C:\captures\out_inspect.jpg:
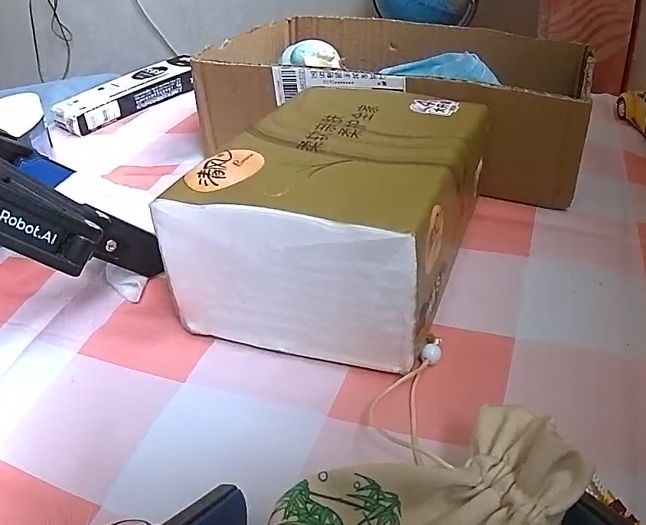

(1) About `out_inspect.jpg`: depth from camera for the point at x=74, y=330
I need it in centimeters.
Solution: 23 cm
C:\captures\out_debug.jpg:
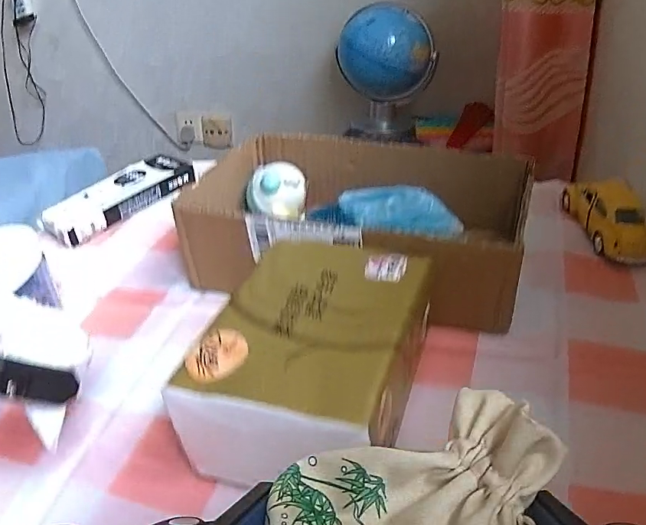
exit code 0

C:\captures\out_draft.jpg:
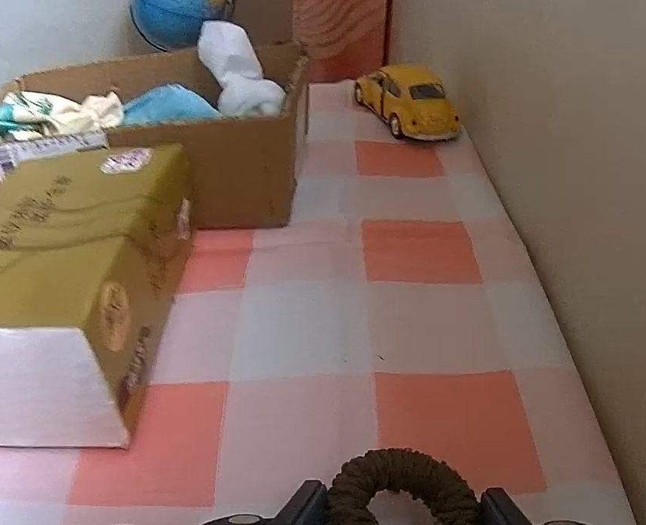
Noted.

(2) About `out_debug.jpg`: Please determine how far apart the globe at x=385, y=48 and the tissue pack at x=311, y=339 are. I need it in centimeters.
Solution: 97 cm
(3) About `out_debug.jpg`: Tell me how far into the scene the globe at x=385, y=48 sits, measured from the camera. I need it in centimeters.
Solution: 110 cm
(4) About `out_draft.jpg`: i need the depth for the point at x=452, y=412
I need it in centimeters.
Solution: 20 cm
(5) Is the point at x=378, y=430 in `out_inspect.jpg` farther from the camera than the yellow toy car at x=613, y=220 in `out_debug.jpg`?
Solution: No
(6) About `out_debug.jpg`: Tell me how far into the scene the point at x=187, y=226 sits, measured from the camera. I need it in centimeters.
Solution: 38 cm
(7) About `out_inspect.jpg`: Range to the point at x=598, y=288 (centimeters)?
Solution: 23 cm
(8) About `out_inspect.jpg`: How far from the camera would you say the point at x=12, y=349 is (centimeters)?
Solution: 23 cm
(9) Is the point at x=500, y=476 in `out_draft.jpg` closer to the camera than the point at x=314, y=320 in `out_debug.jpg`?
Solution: Yes
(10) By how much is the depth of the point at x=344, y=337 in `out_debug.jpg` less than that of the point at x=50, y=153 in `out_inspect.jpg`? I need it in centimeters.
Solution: 9 cm
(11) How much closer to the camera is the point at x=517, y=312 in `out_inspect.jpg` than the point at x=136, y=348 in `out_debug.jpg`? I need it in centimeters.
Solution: 14 cm
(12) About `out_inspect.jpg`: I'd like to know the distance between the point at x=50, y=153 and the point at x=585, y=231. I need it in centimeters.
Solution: 33 cm
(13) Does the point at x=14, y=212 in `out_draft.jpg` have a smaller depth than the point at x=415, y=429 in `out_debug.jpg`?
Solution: Yes
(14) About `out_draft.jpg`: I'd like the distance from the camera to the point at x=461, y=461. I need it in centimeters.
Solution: 18 cm
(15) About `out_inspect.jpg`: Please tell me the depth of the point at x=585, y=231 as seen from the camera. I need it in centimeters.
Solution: 27 cm
